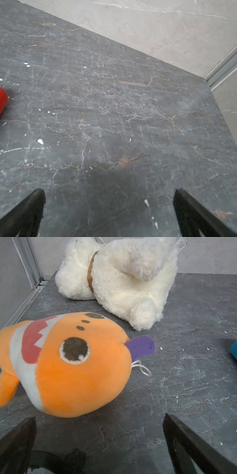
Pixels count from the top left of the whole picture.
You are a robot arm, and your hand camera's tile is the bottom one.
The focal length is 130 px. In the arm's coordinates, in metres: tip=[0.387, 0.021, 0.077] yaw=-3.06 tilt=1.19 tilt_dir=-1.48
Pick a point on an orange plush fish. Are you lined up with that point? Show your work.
Orange plush fish: at (71, 368)
Going straight down, the gripper lands at: (102, 441)
Error right in the image ~ -0.021 m
Error up in the image ~ 0.030 m
Image right, in the arm's axes = (cos(yaw), sin(yaw)) = (cos(-3.06), sin(-3.06)) = (-0.997, -0.082)
Image up, in the arm's axes = (-sin(yaw), cos(yaw)) = (0.082, -0.997)
Move = error right * image right + error up * image up = -0.021 * (-0.997, -0.082) + 0.030 * (0.082, -0.997) = (0.023, -0.028) m
Target = tip + move = (0.387, 0.021) + (0.023, -0.028) = (0.410, -0.007) m
Length of the move = sqrt(0.023**2 + (-0.028)**2) = 0.036 m
Lined up (within 0.02 m)? 0.036 >= 0.02, so no
